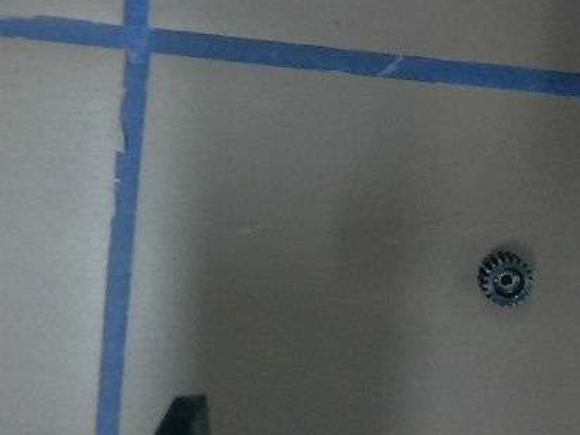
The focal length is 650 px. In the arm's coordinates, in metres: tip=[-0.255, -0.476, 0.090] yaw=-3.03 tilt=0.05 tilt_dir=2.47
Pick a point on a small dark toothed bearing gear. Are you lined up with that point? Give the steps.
Small dark toothed bearing gear: pixel (504, 275)
Spot straight below the gripper: (375, 279)
Gap right in the picture ≈ 0.052 m
Gap up in the picture ≈ 0.000 m
Picture right, in the arm's axes = (cos(yaw), sin(yaw)) = (cos(-3.03), sin(-3.03)) = (-0.994, -0.111)
Picture up, in the arm's axes = (-sin(yaw), cos(yaw)) = (0.111, -0.994)
Move = gap right * picture right + gap up * picture up = 0.052 * (-0.994, -0.111) + 0.000 * (0.111, -0.994) = (-0.052, -0.006) m
Target = tip + move = (-0.255, -0.476) + (-0.052, -0.006) = (-0.307, -0.482) m
Distance to move = sqrt((-0.052)^2 + (-0.006)^2) = 0.052 m
Lined up (within 0.02 m)? 0.052 >= 0.02, so no
